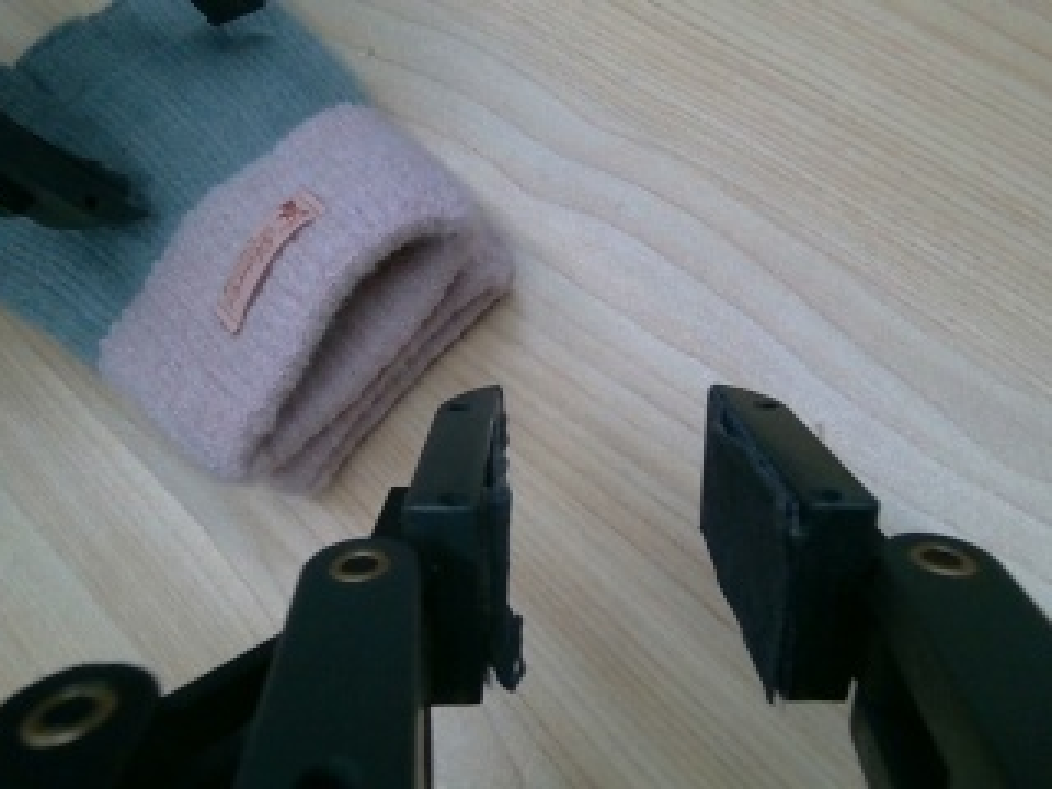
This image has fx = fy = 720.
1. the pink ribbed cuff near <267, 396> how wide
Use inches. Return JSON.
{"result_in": 3.1}
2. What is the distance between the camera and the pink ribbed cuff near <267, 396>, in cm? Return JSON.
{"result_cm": 13.9}
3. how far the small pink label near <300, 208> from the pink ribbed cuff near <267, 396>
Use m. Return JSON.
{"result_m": 0.039}
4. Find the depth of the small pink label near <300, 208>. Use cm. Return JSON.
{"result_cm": 14.6}
